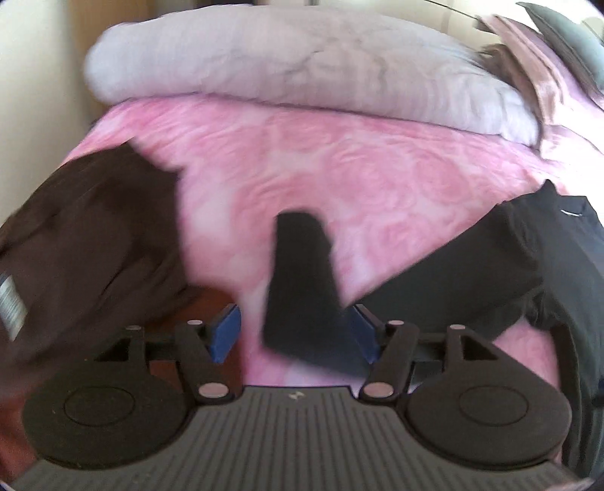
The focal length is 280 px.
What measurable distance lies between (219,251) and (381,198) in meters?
0.18

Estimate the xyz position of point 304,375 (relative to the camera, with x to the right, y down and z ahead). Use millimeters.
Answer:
(1, 86, 189)

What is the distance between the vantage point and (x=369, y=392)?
0.06m

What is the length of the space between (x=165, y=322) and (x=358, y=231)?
192 millimetres

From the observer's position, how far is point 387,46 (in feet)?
1.29

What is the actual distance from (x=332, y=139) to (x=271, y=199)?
14.3 cm

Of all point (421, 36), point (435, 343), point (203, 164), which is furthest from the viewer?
point (421, 36)

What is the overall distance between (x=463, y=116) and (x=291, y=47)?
30.9cm

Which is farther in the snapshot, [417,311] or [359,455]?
[417,311]

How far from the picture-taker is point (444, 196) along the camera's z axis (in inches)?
12.38

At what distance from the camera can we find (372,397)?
0.06m

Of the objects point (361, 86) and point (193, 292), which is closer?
point (193, 292)

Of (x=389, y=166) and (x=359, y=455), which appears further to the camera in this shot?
(x=389, y=166)

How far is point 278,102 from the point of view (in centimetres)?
39.1

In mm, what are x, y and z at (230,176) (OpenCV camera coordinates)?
(-82, -88, 305)

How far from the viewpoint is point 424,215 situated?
29.2cm

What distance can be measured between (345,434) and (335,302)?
17.9 cm

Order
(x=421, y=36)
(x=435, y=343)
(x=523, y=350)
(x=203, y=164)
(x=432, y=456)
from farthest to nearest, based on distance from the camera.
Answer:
(x=421, y=36)
(x=203, y=164)
(x=523, y=350)
(x=435, y=343)
(x=432, y=456)

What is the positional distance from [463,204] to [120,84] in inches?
21.99

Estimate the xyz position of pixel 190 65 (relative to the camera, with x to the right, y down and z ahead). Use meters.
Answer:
(-0.172, -0.289, 0.336)

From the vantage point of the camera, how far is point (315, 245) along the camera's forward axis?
0.26 meters

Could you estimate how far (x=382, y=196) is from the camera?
30.4 centimetres

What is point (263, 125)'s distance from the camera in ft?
1.21
